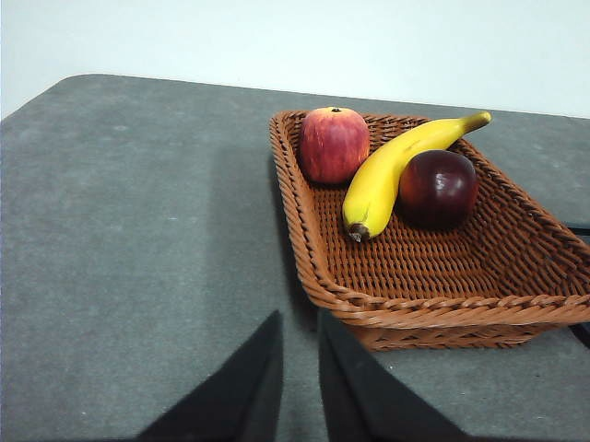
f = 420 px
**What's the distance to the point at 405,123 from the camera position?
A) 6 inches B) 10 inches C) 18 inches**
C

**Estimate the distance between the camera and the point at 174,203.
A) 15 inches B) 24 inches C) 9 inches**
A

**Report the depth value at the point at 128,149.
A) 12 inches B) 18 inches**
B

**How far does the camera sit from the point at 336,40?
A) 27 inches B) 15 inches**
A

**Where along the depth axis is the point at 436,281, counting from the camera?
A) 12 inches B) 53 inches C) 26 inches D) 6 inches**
A

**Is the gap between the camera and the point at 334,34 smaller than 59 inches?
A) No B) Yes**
B

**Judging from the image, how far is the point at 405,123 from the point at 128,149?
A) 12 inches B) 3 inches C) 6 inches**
A

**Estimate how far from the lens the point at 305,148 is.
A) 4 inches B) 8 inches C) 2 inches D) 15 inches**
D

